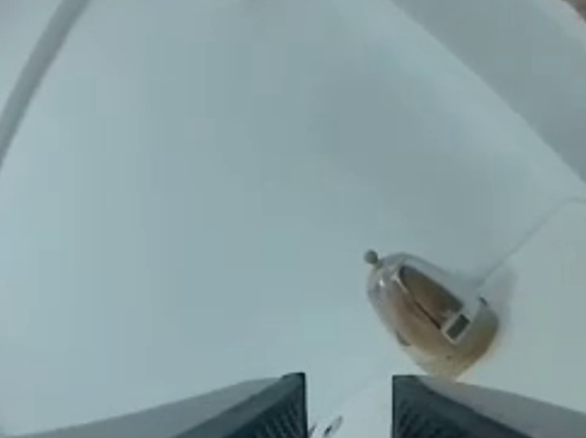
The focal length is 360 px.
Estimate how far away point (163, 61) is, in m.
0.880
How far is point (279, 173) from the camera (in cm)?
82.6
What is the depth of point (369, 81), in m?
0.766
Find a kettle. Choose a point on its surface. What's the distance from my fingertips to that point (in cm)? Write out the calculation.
Where the fingertips would meet: pixel (318, 362), depth: about 10.7 cm
Kettle: pixel (444, 323), depth: about 53.5 cm
Ahead = object depth - fingertip depth = 53.5 - 10.7 = 42.8 cm
Right of the fingertips: about 16.7 cm
Down from the fingertips: about 15.2 cm
Straight-line distance = sqrt(ahead^2 + right^2 + down^2) = sqrt(42.8^2 + 16.7^2 + 15.2^2) = 48.4 cm
